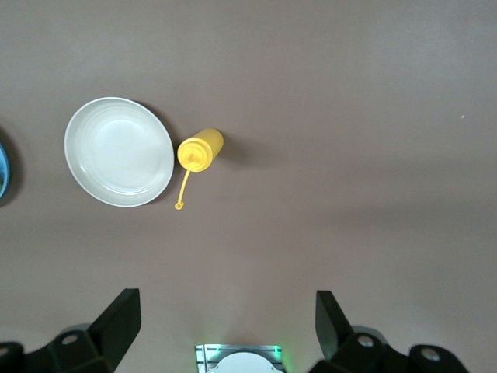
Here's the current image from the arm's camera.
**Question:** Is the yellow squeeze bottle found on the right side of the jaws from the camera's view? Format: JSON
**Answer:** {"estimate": false}

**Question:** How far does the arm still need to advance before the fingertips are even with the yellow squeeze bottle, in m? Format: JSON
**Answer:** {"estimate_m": 0.244}

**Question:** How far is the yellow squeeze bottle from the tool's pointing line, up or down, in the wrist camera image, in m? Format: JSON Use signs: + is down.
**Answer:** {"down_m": -0.080}

